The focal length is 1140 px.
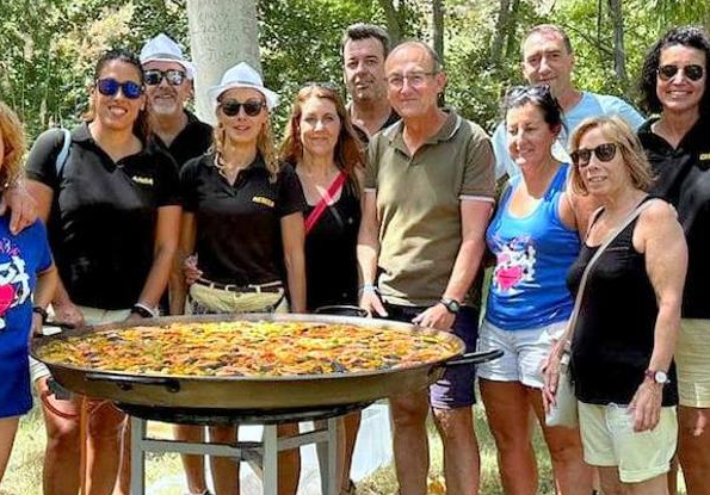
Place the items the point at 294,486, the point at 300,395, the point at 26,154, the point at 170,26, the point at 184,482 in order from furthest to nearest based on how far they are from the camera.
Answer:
the point at 170,26, the point at 184,482, the point at 294,486, the point at 26,154, the point at 300,395

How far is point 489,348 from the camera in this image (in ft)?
16.0

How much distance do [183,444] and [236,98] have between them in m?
1.51

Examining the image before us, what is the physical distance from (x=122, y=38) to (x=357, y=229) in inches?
615

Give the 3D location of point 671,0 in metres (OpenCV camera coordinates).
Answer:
(3.17, -2.47, 11.75)

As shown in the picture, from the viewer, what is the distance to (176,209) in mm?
4746

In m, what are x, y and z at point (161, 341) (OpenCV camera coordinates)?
(-0.72, 0.35, 4.24)

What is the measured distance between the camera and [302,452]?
593 cm

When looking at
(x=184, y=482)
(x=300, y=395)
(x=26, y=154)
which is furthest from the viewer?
(x=184, y=482)

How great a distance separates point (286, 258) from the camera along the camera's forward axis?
192 inches

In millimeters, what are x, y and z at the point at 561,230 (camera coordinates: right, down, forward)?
(825, -64, 4617)

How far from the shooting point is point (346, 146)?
523 cm

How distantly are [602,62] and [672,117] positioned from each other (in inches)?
781

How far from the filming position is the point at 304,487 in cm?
590

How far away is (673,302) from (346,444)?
7.48 feet

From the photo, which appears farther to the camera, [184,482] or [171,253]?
[184,482]

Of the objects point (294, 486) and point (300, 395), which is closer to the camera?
point (300, 395)

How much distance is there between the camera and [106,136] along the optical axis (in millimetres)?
4608

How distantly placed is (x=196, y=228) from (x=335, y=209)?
26.9 inches

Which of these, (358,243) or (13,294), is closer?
(13,294)

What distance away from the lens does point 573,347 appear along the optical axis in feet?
13.8

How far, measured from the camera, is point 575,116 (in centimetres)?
534

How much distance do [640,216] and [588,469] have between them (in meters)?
1.29
